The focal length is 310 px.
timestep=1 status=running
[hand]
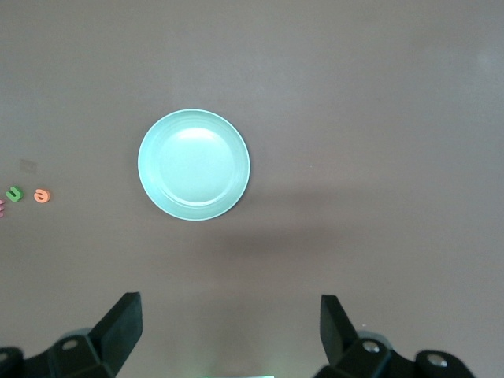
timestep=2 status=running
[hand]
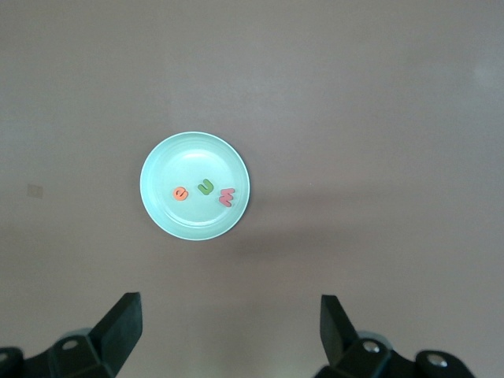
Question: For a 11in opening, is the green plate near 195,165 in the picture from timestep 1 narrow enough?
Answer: yep

